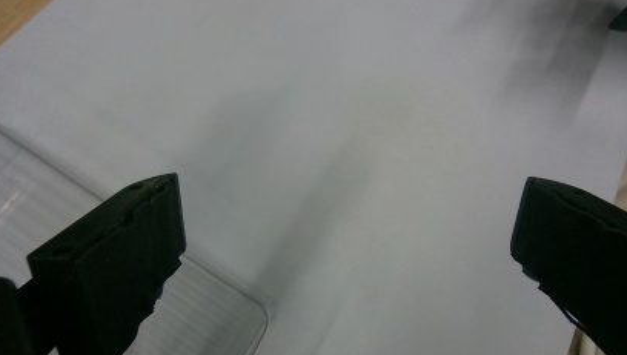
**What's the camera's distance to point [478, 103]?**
0.289 meters

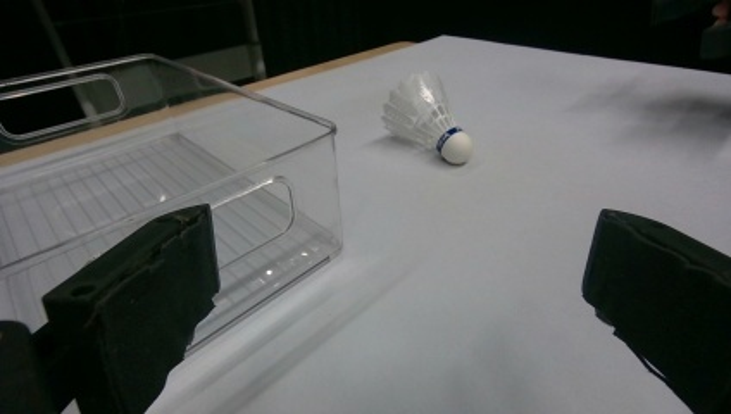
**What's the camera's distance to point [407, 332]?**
0.178 meters

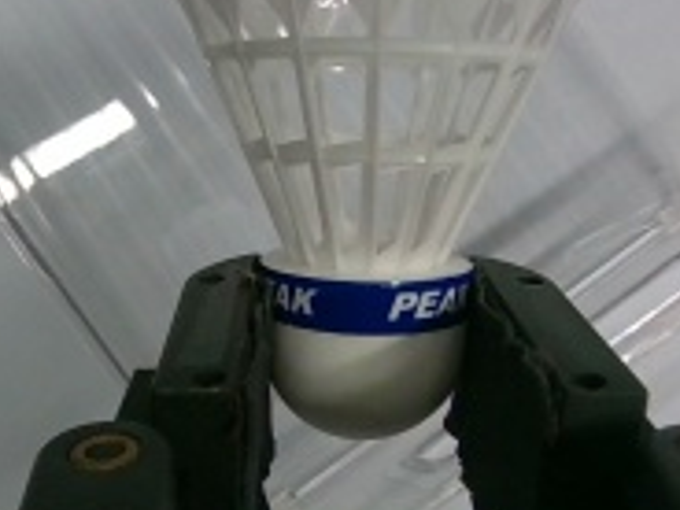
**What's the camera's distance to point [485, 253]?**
0.218 meters

